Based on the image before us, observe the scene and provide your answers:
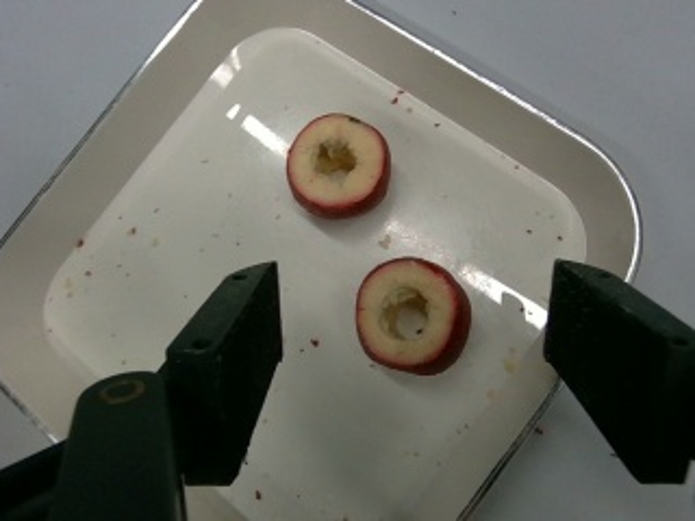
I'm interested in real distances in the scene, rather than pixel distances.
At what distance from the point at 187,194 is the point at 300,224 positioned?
0.040 m

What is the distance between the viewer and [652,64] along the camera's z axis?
0.137 m

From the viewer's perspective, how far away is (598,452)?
123 millimetres

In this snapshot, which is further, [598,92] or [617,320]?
[598,92]

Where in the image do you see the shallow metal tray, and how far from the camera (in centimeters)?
[576, 218], 13.1 centimeters

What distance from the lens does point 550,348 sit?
0.327 ft

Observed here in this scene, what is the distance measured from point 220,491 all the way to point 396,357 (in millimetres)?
69

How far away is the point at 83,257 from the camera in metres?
0.159

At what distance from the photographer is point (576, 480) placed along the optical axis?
0.404ft

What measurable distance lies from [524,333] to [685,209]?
0.059 meters

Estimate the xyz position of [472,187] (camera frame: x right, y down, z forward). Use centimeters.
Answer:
(3.7, -2.2, 13.8)

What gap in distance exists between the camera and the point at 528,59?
5.70 inches

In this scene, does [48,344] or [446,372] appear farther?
[48,344]

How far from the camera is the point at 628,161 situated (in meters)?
0.134

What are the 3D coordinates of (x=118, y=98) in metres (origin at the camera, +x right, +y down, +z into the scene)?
(-0.070, -0.050, 0.148)

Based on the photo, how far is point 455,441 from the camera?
0.419 ft

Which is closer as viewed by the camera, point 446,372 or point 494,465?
point 494,465

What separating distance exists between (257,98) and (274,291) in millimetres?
84
